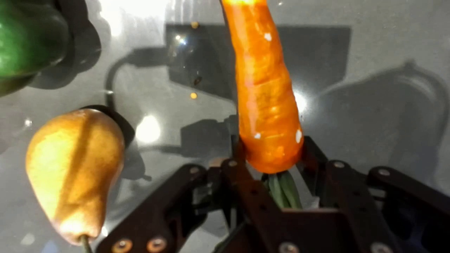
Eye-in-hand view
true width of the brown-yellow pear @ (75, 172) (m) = 0.060
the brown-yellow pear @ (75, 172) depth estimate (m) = 0.161
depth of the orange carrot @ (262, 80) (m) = 0.141
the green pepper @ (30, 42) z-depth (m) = 0.130
